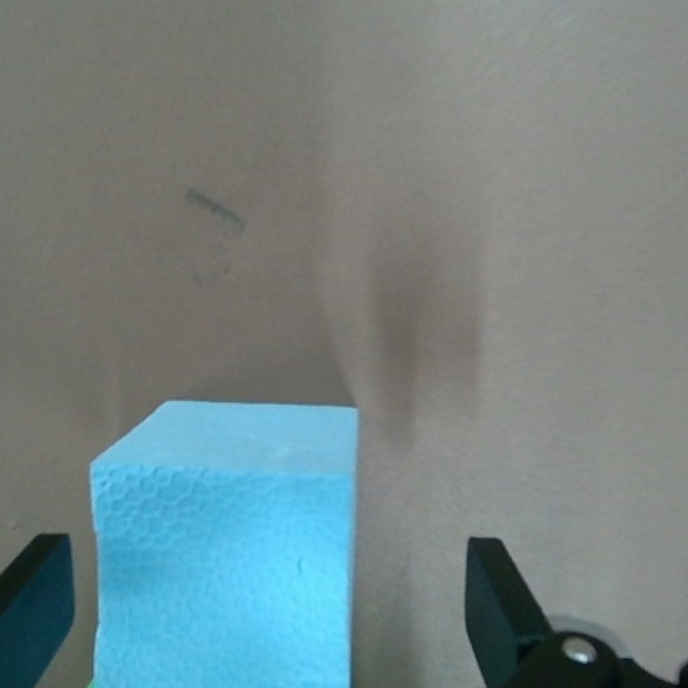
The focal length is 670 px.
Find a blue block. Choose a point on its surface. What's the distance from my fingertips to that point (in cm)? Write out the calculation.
Where the fingertips would meet: pixel (269, 575), depth ≈ 16.4 cm
Blue block: pixel (223, 500), depth ≈ 14.5 cm
Ahead = object depth − fingertip depth = 14.5 − 16.4 = -1.9 cm
Right of the fingertips ≈ -0.9 cm
Down from the fingertips ≈ -2.4 cm
Straight-line distance = √(ahead² + right² + down²) = √((-1.9)² + (-0.9)² + (-2.4)²) = 3.2 cm
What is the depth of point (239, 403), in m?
0.205
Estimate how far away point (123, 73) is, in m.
0.197
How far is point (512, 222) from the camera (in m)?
0.194
